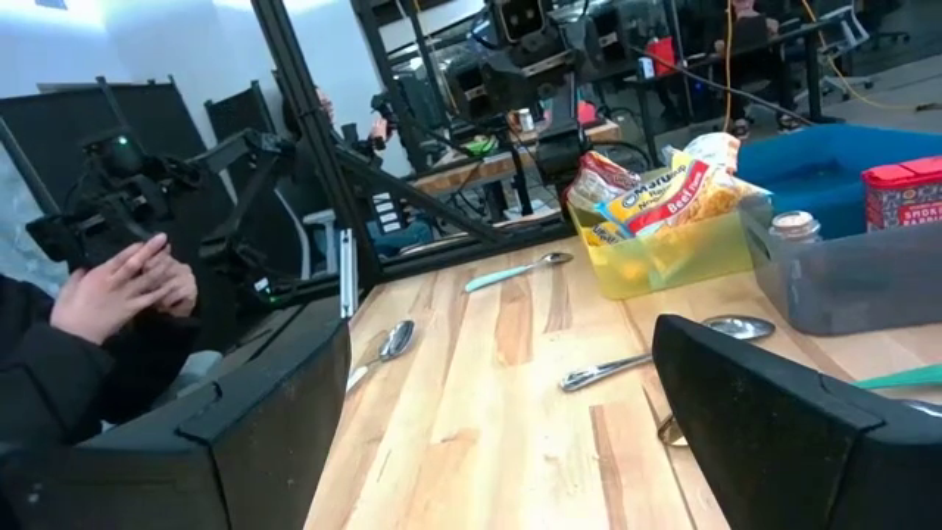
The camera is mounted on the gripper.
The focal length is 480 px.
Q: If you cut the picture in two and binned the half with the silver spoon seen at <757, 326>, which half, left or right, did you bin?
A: Right
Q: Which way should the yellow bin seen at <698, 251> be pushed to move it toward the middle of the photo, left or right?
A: Left
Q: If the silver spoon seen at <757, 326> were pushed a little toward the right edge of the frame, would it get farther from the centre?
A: Yes
